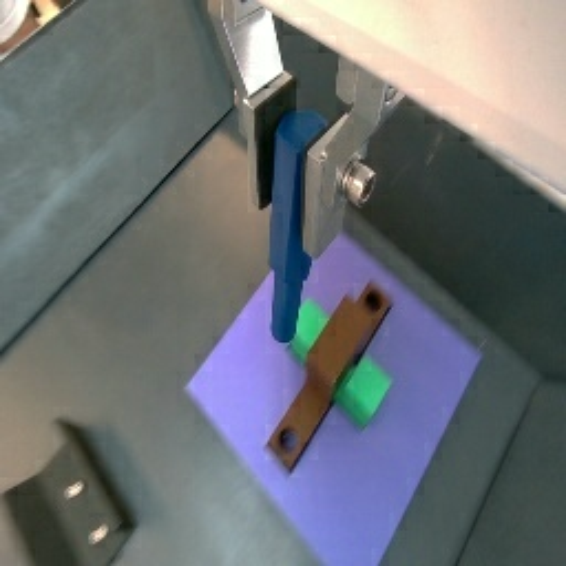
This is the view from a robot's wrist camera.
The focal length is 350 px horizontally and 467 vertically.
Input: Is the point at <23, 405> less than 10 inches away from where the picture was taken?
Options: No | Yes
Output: No
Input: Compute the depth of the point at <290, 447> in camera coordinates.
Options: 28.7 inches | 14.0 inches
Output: 14.0 inches
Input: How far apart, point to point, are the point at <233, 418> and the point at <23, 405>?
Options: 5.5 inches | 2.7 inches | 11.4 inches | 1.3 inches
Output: 11.4 inches
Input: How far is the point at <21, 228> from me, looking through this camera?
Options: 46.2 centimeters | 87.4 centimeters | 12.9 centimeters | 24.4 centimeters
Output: 46.2 centimeters
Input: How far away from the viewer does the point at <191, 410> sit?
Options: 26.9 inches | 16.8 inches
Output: 16.8 inches
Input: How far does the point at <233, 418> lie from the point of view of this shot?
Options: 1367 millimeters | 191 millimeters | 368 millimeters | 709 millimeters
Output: 368 millimeters
